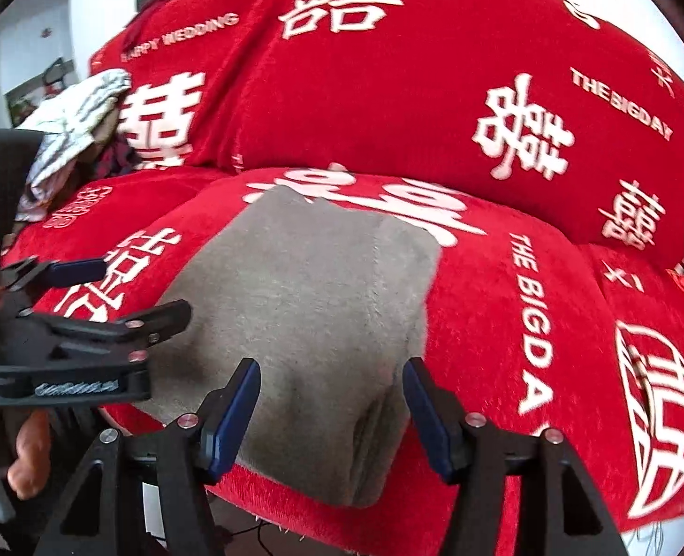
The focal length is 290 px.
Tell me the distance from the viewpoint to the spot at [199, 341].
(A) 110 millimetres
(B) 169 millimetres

B

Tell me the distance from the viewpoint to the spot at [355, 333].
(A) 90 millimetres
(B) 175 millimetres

B

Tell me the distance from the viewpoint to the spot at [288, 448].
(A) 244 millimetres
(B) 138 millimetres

B

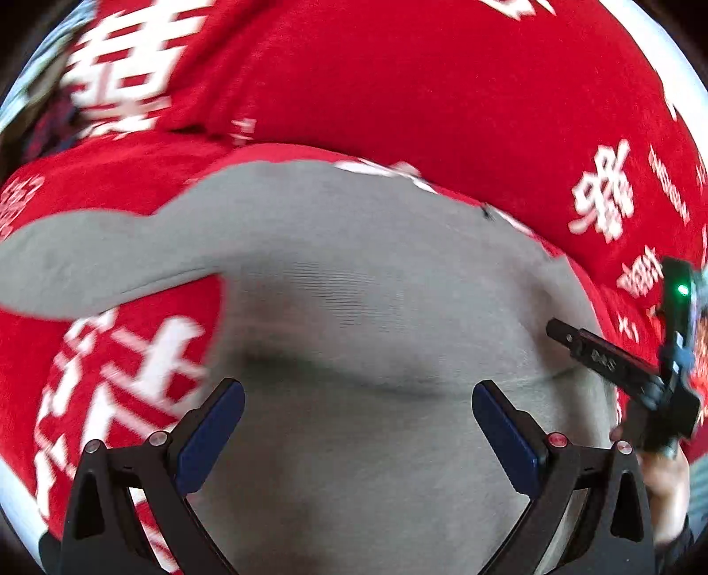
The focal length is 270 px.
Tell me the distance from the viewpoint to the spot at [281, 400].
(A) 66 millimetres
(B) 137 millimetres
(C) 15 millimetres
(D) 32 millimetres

B

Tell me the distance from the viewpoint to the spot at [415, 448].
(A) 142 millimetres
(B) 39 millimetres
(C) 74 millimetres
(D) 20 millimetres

A

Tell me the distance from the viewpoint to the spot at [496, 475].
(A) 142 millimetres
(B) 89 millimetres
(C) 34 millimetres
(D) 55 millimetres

A

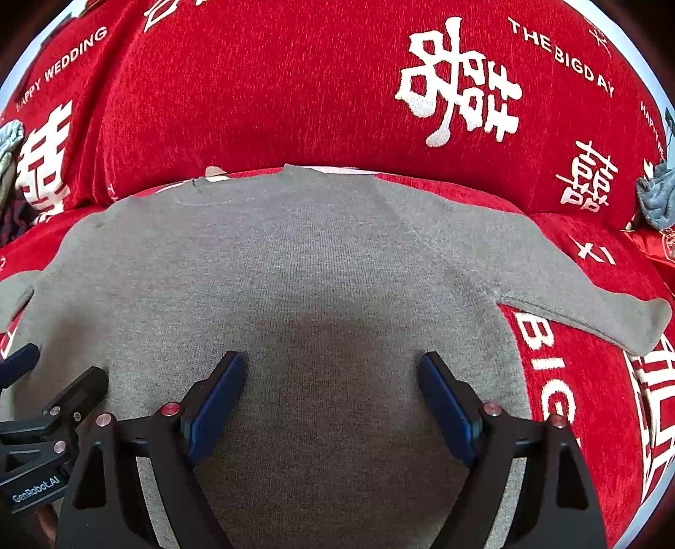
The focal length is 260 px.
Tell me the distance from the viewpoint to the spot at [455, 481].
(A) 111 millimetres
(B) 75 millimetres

B

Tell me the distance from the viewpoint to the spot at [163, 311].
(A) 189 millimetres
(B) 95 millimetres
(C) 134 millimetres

C

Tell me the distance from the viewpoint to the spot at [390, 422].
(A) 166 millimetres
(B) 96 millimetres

B

